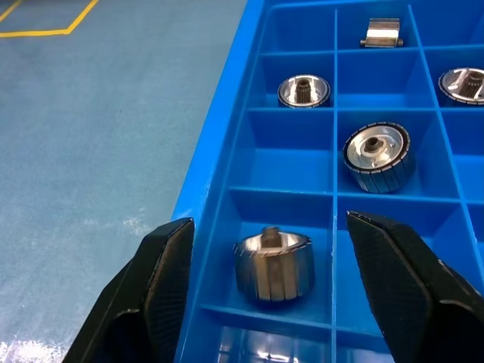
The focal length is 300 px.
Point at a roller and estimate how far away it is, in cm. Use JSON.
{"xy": [274, 265], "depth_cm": 13.3}
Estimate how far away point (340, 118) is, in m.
0.181
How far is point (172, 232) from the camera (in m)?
0.085
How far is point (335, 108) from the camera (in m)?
0.179
